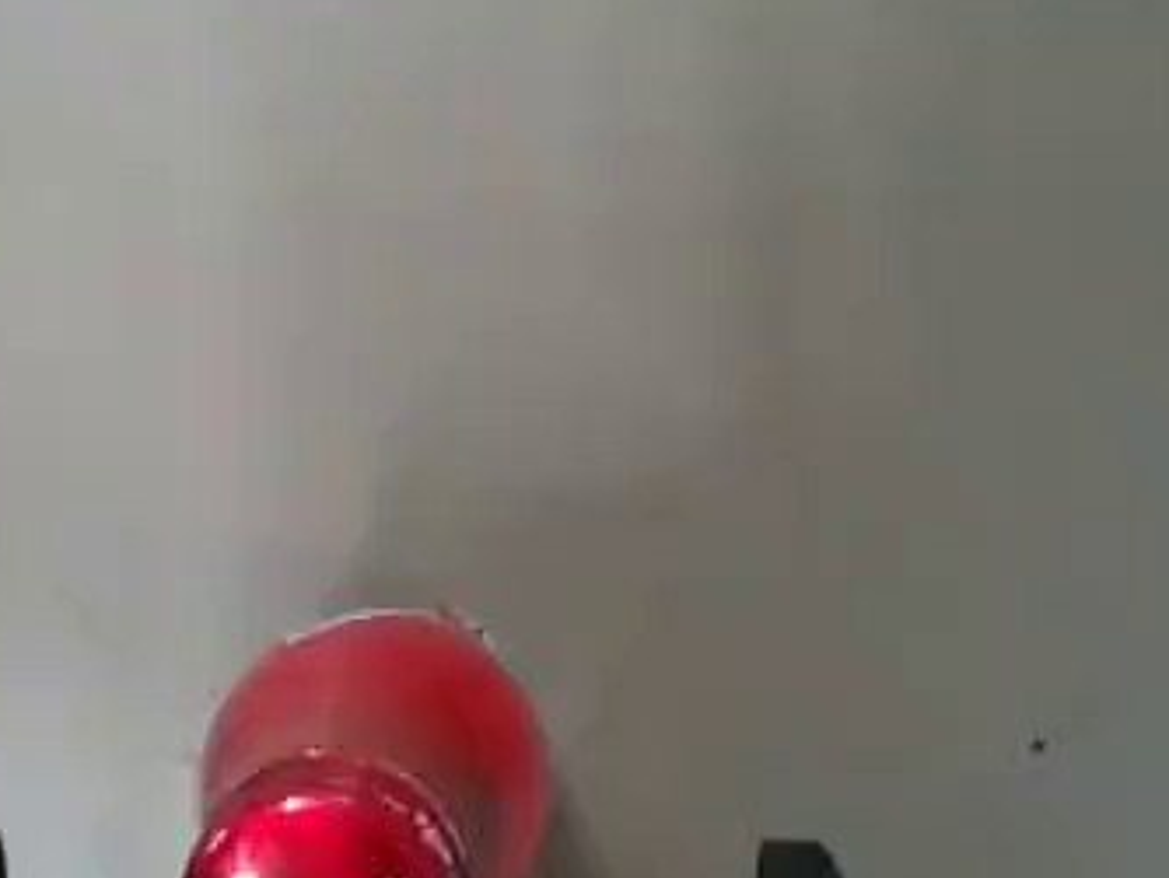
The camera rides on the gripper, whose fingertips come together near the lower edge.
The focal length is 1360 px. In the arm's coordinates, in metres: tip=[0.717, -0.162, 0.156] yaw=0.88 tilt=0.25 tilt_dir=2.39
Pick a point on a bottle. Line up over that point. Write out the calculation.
Bottle: at (372, 767)
Going straight down, the gripper lands at: (389, 868)
Offset right in the image ~ -0.002 m
Offset up in the image ~ 0.013 m
Image right, in the arm's axes = (cos(yaw), sin(yaw)) = (cos(0.88), sin(0.88)) = (0.637, 0.771)
Image up, in the arm's axes = (-sin(yaw), cos(yaw)) = (-0.771, 0.637)
Move = offset right * image right + offset up * image up = -0.002 * (0.637, 0.771) + 0.013 * (-0.771, 0.637) = (-0.011, 0.007) m
New position = tip + move = (0.717, -0.162) + (-0.011, 0.007) = (0.706, -0.155) m
Distance to move = sqrt((-0.011)**2 + 0.007**2) = 0.013 m
Lined up already (within 0.02 m)? 0.013 < 0.02, so yes
